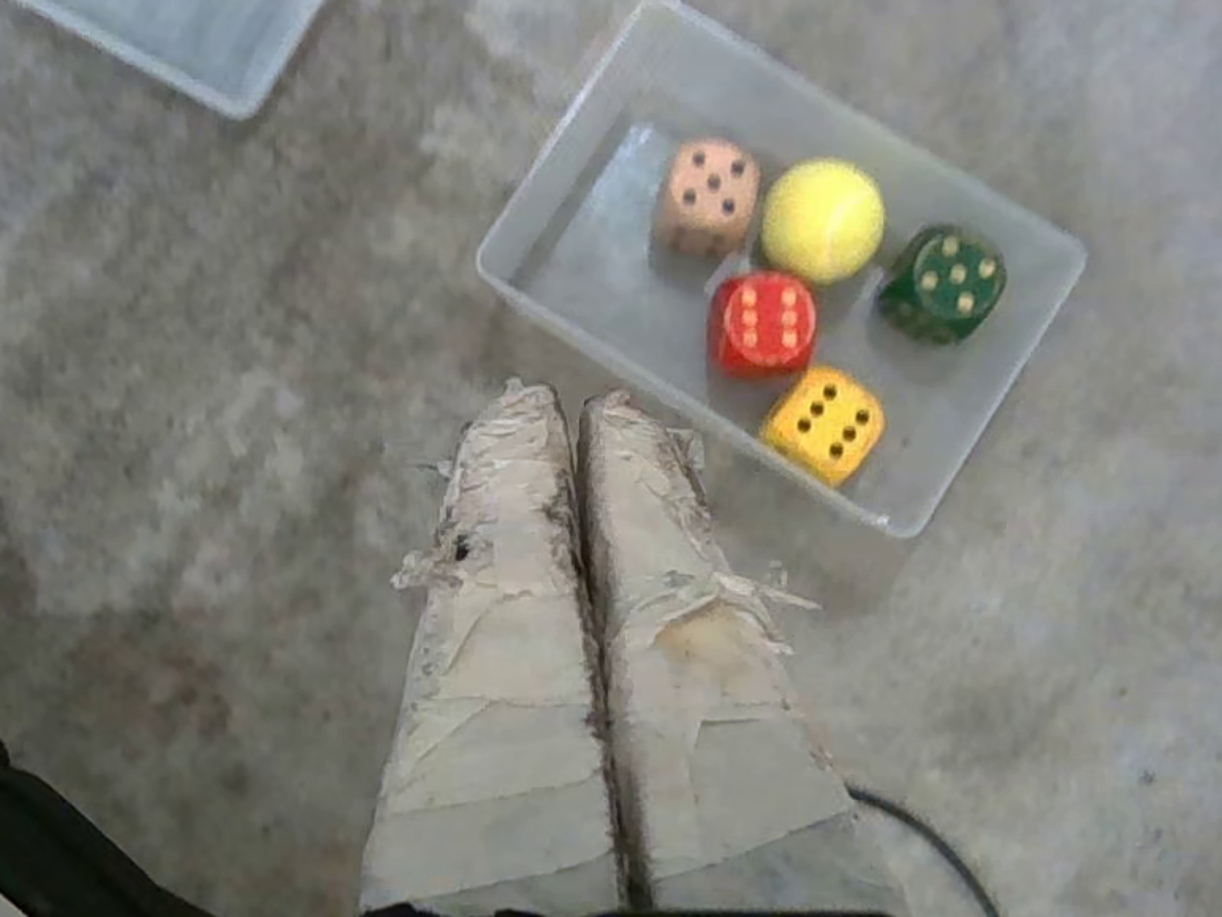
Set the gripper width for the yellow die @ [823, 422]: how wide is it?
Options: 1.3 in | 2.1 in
2.1 in
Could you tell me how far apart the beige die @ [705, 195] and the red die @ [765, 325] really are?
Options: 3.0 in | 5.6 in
3.0 in
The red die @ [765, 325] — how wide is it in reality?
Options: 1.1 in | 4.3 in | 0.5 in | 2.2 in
2.2 in
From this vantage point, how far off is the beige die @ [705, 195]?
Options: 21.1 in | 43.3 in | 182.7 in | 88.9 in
21.1 in
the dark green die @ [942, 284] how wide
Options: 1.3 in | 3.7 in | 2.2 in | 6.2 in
2.2 in
